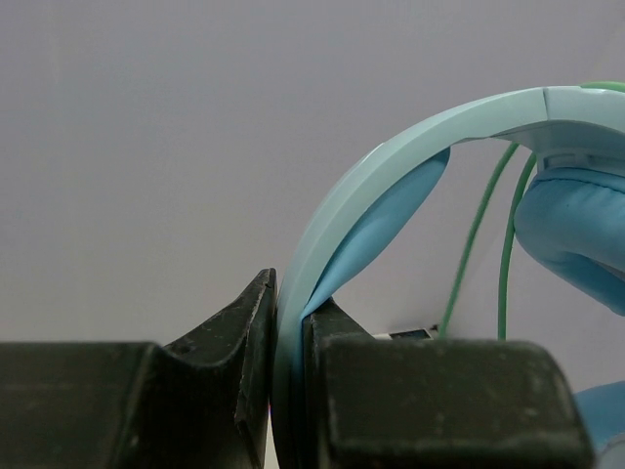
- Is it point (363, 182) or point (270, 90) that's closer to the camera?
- Point (363, 182) is in front.
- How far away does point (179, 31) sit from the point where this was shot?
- I'd estimate 427 millimetres.
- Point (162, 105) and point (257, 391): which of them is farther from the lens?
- Point (162, 105), it's more distant.
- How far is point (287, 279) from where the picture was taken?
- Looks like 112 millimetres.
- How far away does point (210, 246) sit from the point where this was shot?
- About 608 millimetres.
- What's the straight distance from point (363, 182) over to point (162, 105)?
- I get 432 millimetres.
